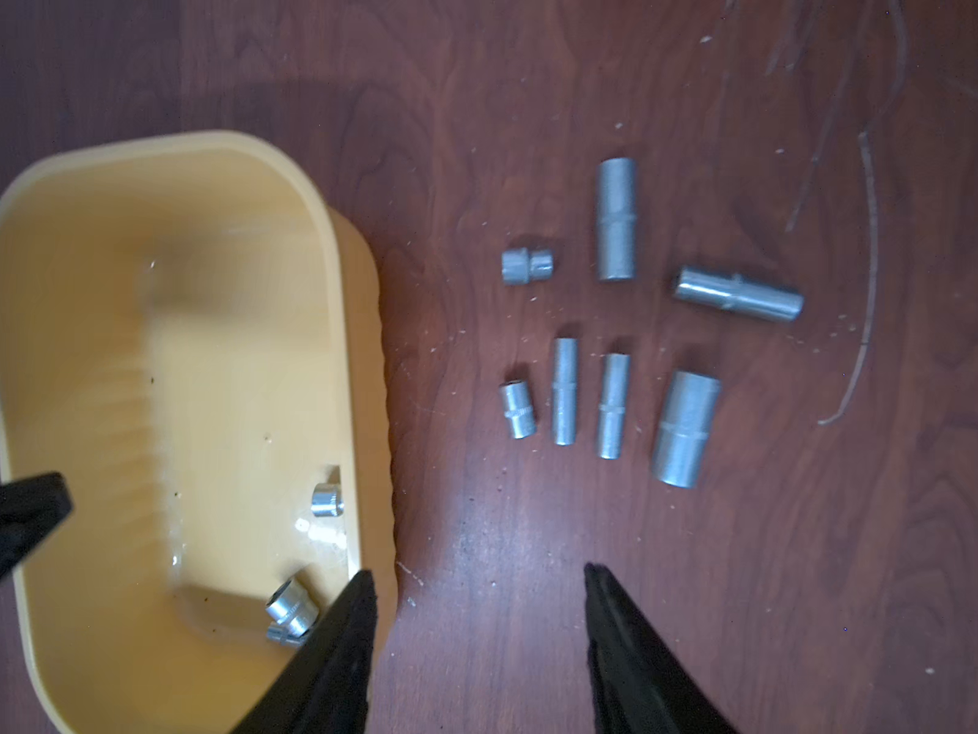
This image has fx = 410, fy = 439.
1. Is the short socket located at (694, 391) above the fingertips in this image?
Yes.
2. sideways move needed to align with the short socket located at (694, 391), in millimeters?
From here, 84mm right.
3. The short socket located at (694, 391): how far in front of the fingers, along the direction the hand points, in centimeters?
8.6cm forward.
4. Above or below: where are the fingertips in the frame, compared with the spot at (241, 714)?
In the frame, the fingertips are above the spot at (241, 714).
